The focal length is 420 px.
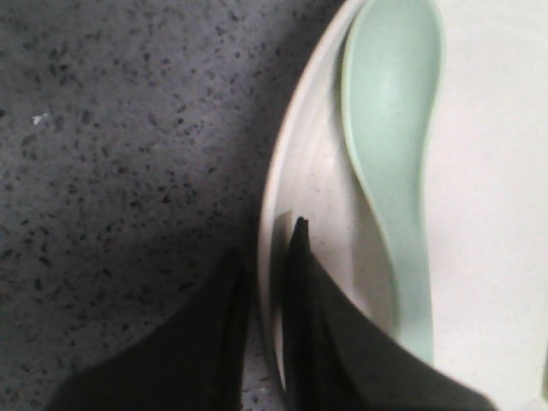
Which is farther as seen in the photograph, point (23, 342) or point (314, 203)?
point (314, 203)

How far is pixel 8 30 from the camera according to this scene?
0.364 ft

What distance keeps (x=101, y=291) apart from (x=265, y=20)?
0.317ft

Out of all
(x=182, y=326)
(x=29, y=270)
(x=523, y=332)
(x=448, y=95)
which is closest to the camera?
(x=182, y=326)

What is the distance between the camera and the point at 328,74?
0.134m

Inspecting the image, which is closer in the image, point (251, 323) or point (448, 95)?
point (251, 323)

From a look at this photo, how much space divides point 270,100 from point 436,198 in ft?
0.245

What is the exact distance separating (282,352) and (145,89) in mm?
87

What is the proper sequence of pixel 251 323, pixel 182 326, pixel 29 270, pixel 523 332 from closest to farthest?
pixel 182 326 → pixel 29 270 → pixel 251 323 → pixel 523 332

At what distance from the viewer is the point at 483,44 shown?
0.539 feet

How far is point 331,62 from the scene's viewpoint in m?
0.133

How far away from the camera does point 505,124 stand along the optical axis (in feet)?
0.559

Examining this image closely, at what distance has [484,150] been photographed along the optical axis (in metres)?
0.167

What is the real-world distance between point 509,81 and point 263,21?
0.105 m

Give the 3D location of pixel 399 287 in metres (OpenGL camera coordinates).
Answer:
(0.042, -0.034, -0.140)

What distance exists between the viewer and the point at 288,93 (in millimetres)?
139

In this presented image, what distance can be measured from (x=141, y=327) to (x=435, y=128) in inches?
4.84

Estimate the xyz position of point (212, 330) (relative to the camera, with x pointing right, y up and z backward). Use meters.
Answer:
(-0.011, -0.026, -0.078)

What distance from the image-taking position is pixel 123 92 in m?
0.122

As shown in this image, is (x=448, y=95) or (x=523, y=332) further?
(x=523, y=332)

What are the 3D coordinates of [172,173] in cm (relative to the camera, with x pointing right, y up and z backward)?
(-3.1, 0.4, -12.7)

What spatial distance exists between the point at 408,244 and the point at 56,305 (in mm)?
109

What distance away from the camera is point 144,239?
12.5 centimetres
